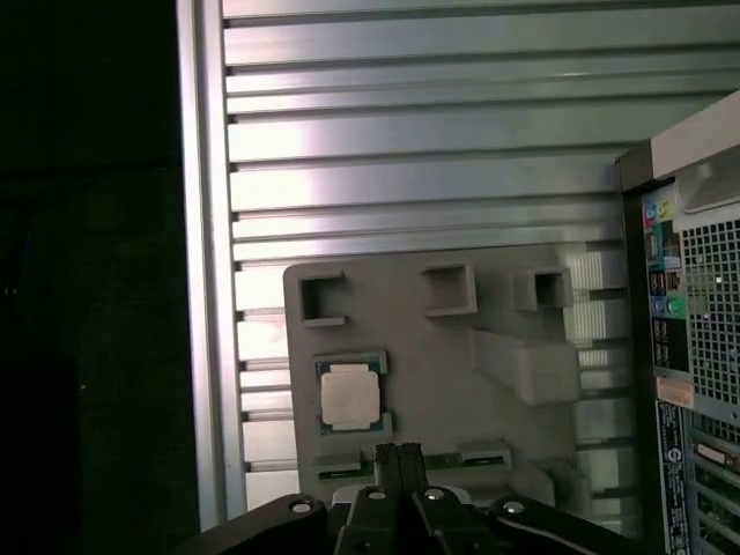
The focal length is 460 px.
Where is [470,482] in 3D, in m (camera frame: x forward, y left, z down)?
(0.353, -0.079, 0.154)

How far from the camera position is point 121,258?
118.6 centimetres

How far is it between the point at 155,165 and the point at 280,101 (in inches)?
37.83

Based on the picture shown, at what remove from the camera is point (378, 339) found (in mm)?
358

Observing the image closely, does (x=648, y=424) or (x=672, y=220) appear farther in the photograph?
(x=648, y=424)

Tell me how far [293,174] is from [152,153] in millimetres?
992

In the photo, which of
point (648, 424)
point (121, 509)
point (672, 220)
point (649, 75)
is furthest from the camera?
point (121, 509)

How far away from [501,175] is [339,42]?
0.559ft

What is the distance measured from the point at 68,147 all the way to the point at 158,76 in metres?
0.301

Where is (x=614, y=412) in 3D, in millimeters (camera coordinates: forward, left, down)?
(365, -197, 103)

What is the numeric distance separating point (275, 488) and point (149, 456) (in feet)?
3.244

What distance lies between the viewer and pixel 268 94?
0.372m

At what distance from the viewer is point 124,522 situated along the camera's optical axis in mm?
1167

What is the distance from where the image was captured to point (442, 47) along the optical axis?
0.371 meters

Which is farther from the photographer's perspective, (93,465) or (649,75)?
(93,465)

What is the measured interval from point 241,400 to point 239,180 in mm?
176

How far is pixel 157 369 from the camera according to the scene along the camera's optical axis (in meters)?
1.176

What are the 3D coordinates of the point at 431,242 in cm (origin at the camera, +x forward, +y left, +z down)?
(36.8, -5.1, -3.3)

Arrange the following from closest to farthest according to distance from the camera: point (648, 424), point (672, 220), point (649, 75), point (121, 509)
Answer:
point (672, 220), point (648, 424), point (649, 75), point (121, 509)

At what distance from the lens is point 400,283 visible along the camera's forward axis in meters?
0.360

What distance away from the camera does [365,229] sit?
14.49 inches

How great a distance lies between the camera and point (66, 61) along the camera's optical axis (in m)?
1.194

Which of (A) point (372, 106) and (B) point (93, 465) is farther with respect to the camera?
(B) point (93, 465)
